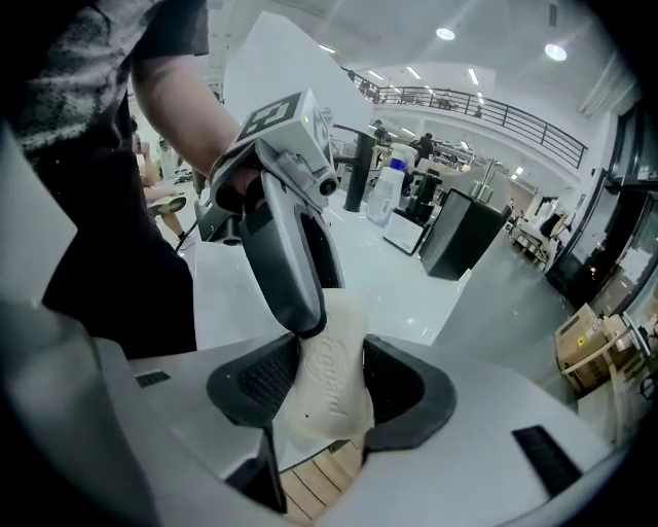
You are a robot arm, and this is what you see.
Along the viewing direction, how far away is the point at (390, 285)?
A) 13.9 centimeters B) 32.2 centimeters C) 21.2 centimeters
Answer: C) 21.2 centimeters
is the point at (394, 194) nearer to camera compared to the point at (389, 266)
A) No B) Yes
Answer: A) No
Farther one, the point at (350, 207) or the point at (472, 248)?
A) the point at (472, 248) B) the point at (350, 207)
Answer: B) the point at (350, 207)
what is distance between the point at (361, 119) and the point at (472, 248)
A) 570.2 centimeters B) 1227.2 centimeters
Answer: A) 570.2 centimeters
